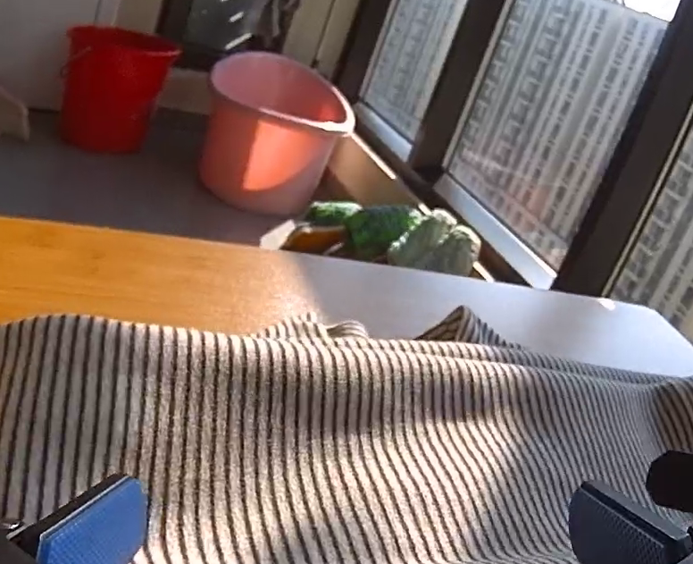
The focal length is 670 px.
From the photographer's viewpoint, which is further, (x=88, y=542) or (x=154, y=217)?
(x=154, y=217)

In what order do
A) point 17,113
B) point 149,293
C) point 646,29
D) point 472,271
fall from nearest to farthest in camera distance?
point 149,293
point 646,29
point 472,271
point 17,113

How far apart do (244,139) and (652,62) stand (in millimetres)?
1032

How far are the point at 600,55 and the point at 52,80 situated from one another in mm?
1602

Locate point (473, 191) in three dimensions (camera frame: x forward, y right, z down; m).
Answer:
(1.685, 0.324, -0.233)

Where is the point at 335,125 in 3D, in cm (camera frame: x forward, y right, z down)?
(179.4, -3.1, -42.7)

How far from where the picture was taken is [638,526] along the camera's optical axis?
0.105 metres

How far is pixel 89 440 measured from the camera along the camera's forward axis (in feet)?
0.479

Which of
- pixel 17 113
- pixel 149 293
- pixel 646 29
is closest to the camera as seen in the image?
pixel 149 293

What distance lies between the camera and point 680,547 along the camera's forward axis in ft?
0.296

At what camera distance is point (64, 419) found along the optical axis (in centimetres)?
14.7

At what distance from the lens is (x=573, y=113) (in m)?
1.353

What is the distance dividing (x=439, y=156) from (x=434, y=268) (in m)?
0.505

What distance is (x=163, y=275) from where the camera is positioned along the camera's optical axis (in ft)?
0.951

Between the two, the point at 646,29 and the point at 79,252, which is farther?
the point at 646,29

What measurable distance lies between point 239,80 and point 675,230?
1.336 m

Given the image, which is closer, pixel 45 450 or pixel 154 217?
pixel 45 450

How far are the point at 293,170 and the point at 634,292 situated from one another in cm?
96.8

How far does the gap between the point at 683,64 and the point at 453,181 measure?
0.777 metres

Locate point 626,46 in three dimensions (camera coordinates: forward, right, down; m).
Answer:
(1.215, 0.563, -0.486)

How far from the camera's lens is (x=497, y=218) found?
1578 millimetres

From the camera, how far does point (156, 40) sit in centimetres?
193.0

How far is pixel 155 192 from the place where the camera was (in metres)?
1.724
